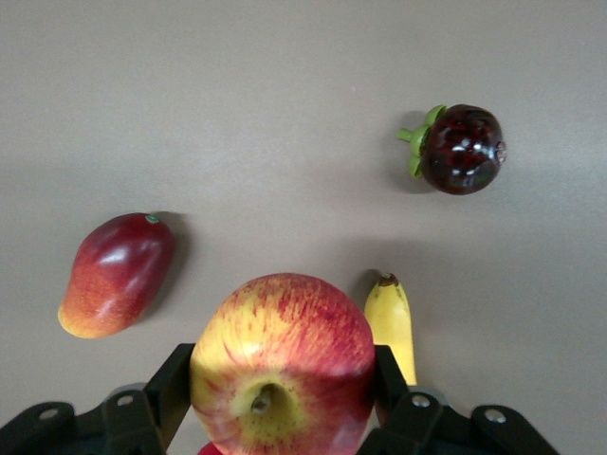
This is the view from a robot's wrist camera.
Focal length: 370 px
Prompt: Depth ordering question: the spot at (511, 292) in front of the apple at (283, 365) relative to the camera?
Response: No

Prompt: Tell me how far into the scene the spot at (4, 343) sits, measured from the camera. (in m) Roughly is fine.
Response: About 0.35 metres from the camera.

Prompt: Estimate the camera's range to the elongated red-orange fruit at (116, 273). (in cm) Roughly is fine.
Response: Somewhere near 27 centimetres.

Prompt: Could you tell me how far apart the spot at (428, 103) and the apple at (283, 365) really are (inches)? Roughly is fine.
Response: Somewhere around 9 inches.

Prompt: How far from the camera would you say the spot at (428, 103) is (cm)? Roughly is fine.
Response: Depth: 28 centimetres.

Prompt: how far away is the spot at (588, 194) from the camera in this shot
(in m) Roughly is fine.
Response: Depth: 0.29 metres.

